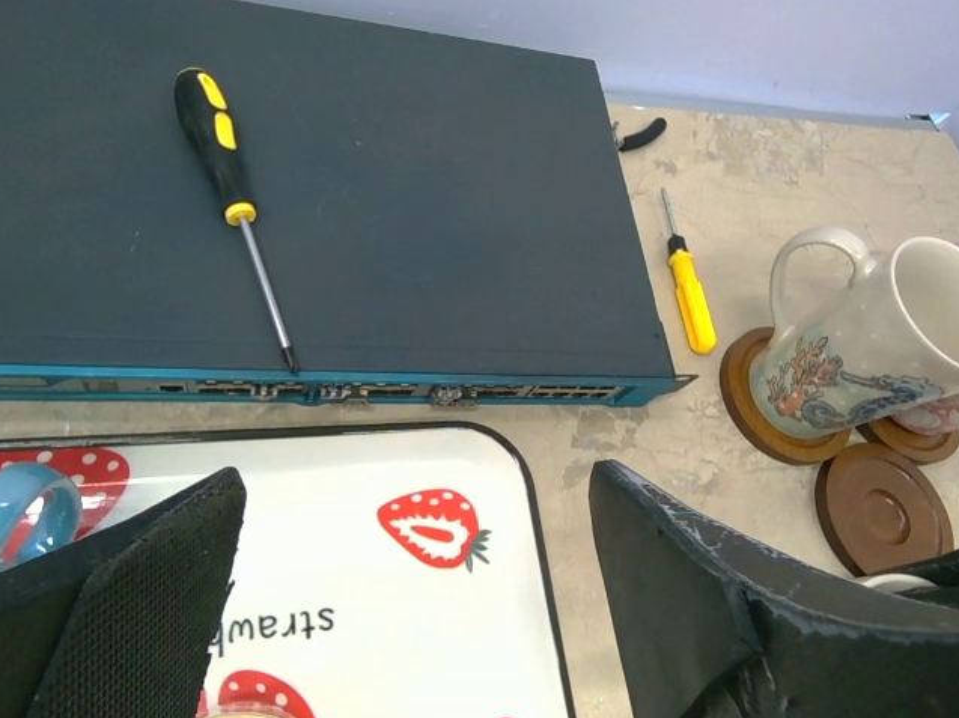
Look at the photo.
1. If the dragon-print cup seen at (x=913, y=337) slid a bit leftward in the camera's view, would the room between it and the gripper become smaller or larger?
Smaller
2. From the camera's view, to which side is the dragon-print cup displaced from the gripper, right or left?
Right
